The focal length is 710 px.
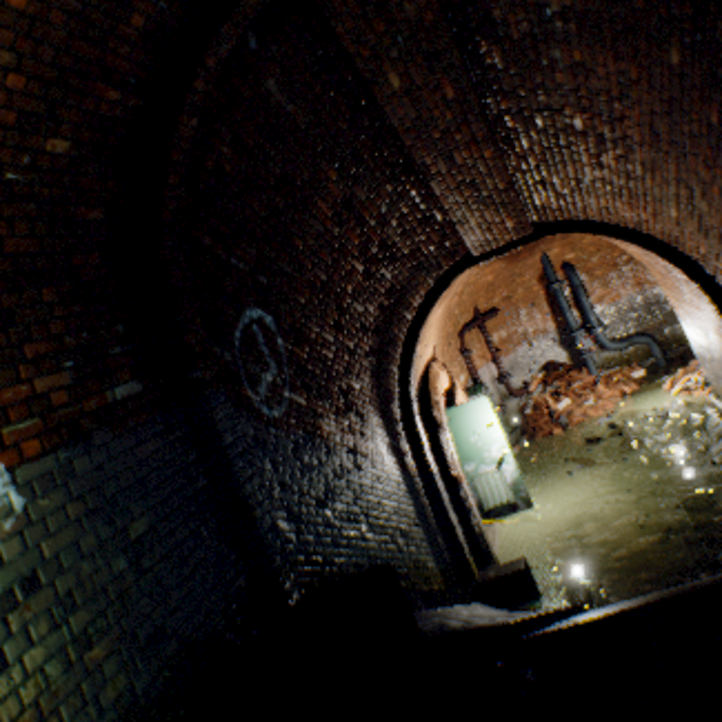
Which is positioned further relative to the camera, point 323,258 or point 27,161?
point 323,258

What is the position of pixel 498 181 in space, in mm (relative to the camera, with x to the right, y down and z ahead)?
(1528, -2006, 7651)

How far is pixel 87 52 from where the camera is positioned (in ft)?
12.3

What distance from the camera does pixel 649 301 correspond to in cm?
1828

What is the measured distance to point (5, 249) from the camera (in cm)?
357

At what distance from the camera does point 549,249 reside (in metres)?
17.6

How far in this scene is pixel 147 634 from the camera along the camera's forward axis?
3931 millimetres

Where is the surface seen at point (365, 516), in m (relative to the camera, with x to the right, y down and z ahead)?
(0.05, 1.54, 7.55)

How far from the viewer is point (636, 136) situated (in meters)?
6.67

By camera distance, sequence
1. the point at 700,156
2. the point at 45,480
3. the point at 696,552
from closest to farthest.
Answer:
the point at 45,480, the point at 700,156, the point at 696,552

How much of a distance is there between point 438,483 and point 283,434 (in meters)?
4.10

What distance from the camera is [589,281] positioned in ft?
60.0

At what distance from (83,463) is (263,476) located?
2.06 metres

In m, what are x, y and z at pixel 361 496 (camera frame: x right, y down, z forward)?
(0.01, 1.35, 7.63)

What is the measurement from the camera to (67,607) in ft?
11.4

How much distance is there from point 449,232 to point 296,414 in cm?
324

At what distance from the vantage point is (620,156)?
23.4ft

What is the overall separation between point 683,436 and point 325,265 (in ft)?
30.2

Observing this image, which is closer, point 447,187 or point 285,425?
point 285,425

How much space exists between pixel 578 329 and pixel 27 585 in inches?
632

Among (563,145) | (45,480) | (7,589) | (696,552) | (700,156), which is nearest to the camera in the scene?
(7,589)

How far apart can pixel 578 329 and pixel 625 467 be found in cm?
521
